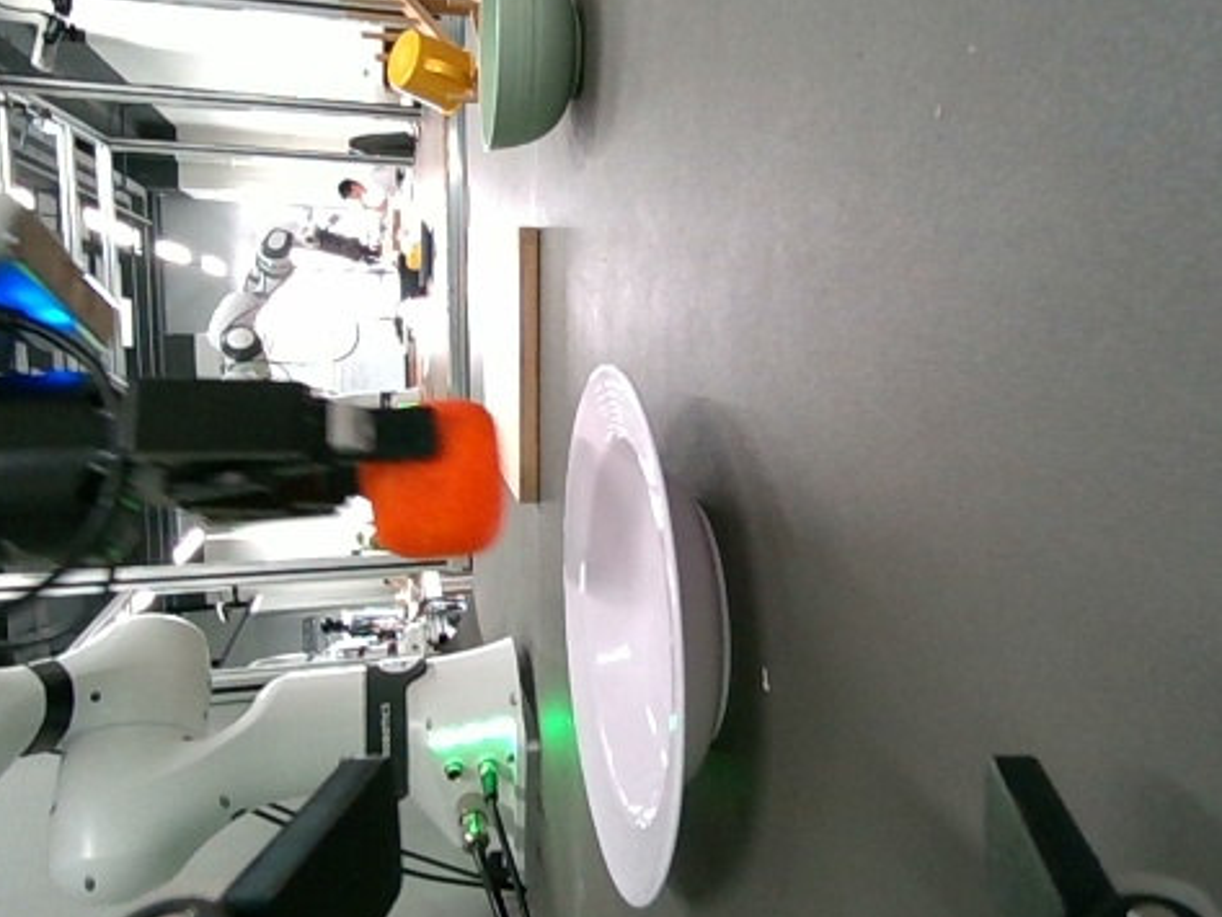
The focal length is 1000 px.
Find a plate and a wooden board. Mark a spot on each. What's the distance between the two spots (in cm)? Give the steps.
Plate: pixel (647, 628), depth ≈ 46.1 cm
Wooden board: pixel (515, 401), depth ≈ 89.5 cm
Offset across the image ≈ 19.8 cm
Depth offset = 89.5 − 46.1 = 43.4 cm
Total distance = √(offset across the image² + depth offset²) = √(19.8² + 43.4²) = 47.7 cm
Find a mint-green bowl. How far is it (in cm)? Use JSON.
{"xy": [528, 14], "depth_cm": 62.2}
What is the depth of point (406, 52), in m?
1.079
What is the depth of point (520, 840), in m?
0.953
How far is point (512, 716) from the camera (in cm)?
94.2
